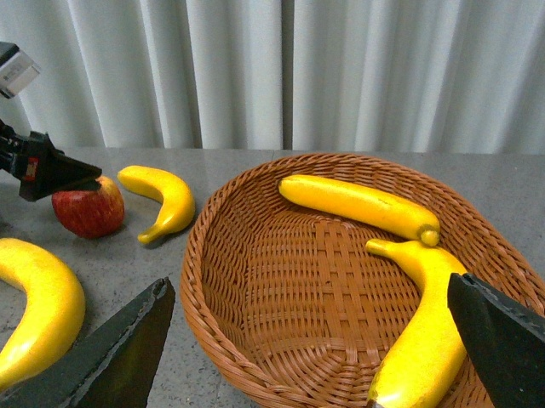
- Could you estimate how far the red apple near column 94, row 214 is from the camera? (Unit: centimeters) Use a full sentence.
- The red apple near column 94, row 214 sits 36.5 cm from the camera.
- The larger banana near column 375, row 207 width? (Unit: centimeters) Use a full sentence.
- The breadth of the larger banana near column 375, row 207 is about 3.7 cm.
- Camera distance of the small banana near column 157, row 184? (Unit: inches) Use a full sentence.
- Along the camera's viewing axis, the small banana near column 157, row 184 is 17.5 in out.
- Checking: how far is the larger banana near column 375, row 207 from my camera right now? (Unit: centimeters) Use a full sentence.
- The camera is separated from the larger banana near column 375, row 207 by 35.9 cm.
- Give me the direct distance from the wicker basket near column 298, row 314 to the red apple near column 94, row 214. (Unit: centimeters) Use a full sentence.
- The Euclidean distance from the wicker basket near column 298, row 314 to the red apple near column 94, row 214 measures 24.5 cm.
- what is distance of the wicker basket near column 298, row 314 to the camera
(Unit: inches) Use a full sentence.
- The range from the camera to the wicker basket near column 298, row 314 is 11.0 in.
